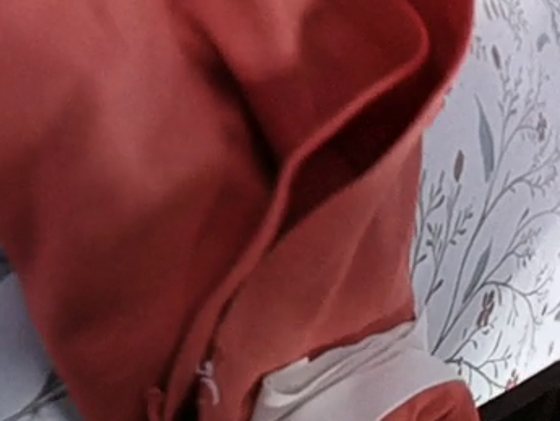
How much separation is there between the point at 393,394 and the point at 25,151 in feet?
0.278

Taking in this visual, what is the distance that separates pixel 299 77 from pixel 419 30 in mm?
24

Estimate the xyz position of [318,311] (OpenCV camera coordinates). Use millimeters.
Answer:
(7, 19, 102)

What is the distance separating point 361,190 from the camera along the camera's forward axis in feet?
0.308

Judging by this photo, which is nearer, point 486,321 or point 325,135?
point 325,135

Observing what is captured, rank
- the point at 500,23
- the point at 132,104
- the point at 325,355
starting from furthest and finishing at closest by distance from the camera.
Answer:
1. the point at 500,23
2. the point at 325,355
3. the point at 132,104

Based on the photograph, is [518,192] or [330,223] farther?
[518,192]

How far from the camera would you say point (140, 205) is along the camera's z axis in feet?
0.252

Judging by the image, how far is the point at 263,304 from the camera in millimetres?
92

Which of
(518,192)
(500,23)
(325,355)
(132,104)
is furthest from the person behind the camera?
(518,192)

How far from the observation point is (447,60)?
9.7 cm

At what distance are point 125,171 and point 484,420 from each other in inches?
4.49

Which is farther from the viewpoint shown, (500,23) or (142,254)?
(500,23)

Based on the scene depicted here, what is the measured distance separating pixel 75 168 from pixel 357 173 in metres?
0.048

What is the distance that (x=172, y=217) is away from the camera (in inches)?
3.17

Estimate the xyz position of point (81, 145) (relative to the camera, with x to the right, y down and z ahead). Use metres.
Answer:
(-0.026, -0.009, 0.071)

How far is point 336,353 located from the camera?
0.367ft

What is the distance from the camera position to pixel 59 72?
67 mm

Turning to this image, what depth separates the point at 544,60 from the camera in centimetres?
23.0

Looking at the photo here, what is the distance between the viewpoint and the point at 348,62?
9.3cm

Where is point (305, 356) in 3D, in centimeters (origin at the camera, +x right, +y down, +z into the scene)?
(0.5, 2.9, 10.7)
